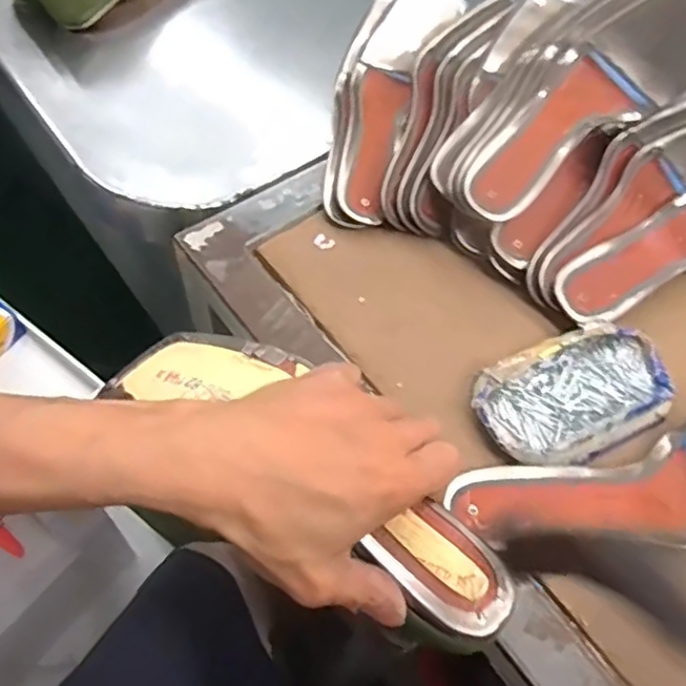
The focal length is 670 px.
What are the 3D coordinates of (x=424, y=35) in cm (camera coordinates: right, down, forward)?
(7.2, -27.0, 57.1)

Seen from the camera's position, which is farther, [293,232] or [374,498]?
[293,232]

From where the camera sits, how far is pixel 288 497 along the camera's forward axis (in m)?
0.268

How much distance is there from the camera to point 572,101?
0.490 m

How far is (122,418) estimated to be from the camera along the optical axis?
26.5 cm

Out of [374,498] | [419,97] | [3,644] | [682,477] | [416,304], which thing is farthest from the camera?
[3,644]

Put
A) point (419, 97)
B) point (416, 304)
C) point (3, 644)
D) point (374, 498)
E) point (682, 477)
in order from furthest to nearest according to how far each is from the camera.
point (3, 644) > point (419, 97) > point (416, 304) > point (682, 477) > point (374, 498)

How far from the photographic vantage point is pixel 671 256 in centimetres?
49.9

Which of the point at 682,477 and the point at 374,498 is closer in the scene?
the point at 374,498

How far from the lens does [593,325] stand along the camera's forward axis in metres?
0.459

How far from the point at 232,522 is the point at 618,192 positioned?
39.0 cm

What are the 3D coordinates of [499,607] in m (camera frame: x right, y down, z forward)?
(0.073, 0.123, 0.317)

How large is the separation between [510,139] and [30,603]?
0.718m

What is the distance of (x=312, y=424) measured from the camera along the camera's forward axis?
0.943ft

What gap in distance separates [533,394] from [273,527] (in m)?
0.241

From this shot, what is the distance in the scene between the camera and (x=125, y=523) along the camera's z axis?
3.207 ft

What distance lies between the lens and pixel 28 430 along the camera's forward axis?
0.246m

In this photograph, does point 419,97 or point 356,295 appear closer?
point 356,295

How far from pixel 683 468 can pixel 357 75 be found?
39.6 cm

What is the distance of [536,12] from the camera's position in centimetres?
53.8

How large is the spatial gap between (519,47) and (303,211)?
0.756 feet

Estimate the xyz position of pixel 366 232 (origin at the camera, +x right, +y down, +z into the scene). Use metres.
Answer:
(0.018, -0.086, 0.511)

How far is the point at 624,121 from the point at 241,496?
16.40 inches
